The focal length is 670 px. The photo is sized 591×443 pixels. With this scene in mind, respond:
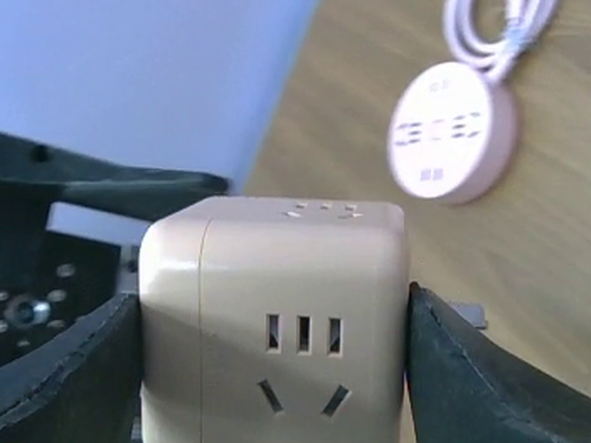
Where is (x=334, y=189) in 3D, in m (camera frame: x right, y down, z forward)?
(0.037, -0.030, 0.627)

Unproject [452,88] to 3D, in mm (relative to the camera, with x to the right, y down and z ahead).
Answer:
(112, -95, 472)

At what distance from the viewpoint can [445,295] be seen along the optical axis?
19.38 inches

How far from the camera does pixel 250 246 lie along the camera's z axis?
0.138 metres

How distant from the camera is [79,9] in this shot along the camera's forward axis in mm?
666

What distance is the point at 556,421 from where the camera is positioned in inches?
2.96

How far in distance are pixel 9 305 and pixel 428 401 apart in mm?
219

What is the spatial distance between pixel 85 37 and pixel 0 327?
18.81 inches

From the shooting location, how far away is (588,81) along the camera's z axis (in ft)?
1.355

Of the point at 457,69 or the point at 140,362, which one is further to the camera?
the point at 457,69

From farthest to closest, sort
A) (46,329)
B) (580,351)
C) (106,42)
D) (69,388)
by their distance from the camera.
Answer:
(106,42)
(580,351)
(46,329)
(69,388)

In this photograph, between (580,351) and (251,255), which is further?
(580,351)

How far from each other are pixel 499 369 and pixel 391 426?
0.050m

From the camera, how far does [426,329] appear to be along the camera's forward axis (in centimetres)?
11.8

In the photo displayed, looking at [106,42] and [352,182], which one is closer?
[352,182]

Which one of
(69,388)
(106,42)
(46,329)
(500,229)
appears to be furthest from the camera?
(106,42)

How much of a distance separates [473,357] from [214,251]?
0.060m

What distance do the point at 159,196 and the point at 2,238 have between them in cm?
7.3

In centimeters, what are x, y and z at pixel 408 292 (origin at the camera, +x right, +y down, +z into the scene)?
(2.3, 1.5, 13.8)

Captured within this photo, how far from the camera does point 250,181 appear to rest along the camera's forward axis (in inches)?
30.24

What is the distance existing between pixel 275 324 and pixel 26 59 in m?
0.627

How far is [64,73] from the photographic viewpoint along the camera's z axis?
0.694 metres

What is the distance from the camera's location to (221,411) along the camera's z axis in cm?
14.2
